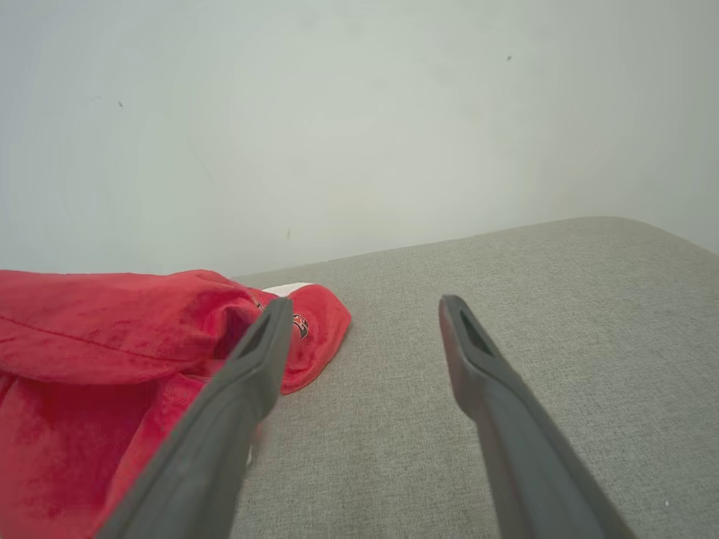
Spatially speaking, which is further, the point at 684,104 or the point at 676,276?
the point at 684,104

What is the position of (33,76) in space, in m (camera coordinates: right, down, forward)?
(-0.482, -0.285, 0.566)

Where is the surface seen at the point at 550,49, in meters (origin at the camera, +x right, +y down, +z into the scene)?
(0.278, -0.320, 0.534)

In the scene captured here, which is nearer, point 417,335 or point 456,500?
point 456,500

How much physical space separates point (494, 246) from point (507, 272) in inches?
2.80

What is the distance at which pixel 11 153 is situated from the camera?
605 mm

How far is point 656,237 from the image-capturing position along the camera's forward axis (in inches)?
15.42

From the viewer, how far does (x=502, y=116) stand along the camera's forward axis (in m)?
0.57

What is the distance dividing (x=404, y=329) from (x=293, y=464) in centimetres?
13.7

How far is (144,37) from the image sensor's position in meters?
0.55

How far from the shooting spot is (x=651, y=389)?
0.21m

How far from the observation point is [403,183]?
2.003 feet

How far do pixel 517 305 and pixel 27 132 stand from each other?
0.75 m

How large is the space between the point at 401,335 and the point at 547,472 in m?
0.24

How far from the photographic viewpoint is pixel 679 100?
0.54 metres

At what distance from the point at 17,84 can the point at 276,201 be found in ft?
1.35

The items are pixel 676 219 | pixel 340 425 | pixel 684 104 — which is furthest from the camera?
pixel 676 219

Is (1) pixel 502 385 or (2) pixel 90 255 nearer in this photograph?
(1) pixel 502 385

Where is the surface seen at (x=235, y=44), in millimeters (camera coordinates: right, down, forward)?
(-174, -318, 548)

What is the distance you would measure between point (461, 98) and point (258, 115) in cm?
30.8

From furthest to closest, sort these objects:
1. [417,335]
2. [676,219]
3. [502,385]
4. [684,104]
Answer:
[676,219], [684,104], [417,335], [502,385]

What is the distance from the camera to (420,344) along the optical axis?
0.28 metres

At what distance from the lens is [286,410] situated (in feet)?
0.82
